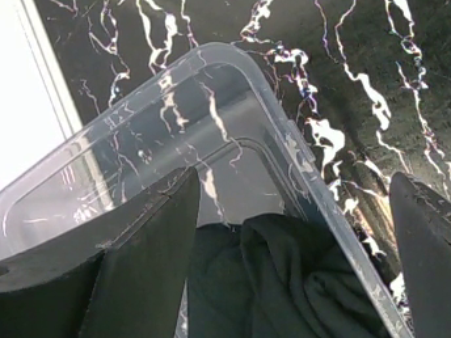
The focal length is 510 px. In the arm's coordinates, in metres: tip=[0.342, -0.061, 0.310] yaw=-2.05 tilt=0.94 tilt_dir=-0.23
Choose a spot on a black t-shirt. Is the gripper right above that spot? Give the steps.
Black t-shirt: pixel (286, 321)
Going straight down, the gripper lands at: (406, 151)
Gap right in the picture: about -0.078 m
Gap up in the picture: about -0.127 m
Picture right, in the arm's axes = (cos(yaw), sin(yaw)) = (cos(-2.05), sin(-2.05)) = (-0.461, -0.887)
Picture up, in the arm's axes = (-sin(yaw), cos(yaw)) = (0.887, -0.461)
Move = gap right * picture right + gap up * picture up = -0.078 * (-0.461, -0.887) + (-0.127) * (0.887, -0.461) = (-0.077, 0.128) m
New position = tip + move = (0.342, -0.061) + (-0.077, 0.128) = (0.265, 0.067) m
Distance to move = sqrt((-0.077)^2 + 0.128^2) = 0.149 m
Lined up (within 0.02 m)? 0.149 >= 0.02, so no
